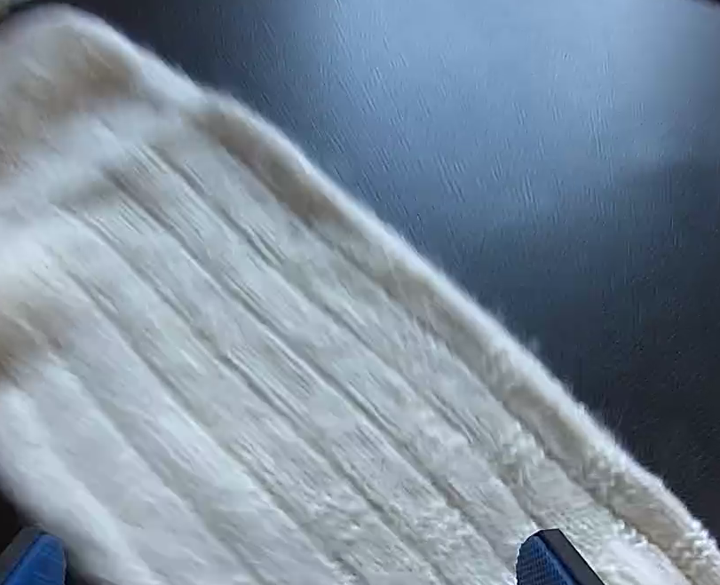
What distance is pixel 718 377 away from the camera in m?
0.171

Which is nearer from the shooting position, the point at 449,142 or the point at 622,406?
the point at 622,406

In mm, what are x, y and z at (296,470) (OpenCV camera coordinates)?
(-16, 47, 139)

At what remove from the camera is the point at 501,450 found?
0.150 meters

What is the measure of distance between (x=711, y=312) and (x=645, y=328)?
0.037 m

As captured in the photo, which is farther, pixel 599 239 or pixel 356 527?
pixel 599 239

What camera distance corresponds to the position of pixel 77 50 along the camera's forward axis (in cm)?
21.0

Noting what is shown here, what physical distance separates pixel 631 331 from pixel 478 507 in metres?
0.087

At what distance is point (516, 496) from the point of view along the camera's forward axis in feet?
0.470

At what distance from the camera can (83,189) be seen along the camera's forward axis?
0.178 meters

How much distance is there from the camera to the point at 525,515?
141mm

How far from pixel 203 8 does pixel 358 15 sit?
8.2 cm

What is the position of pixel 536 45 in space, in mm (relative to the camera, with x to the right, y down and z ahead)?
(94, -129, 255)

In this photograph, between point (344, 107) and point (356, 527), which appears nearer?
point (356, 527)

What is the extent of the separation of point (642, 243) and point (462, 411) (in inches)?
4.23

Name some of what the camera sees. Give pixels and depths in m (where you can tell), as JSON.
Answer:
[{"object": "cream knit garment", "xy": [255, 423]}, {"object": "dark round tabletop", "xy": [601, 175], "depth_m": 0.212}]

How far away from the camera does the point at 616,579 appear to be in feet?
0.433

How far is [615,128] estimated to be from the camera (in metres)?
0.228
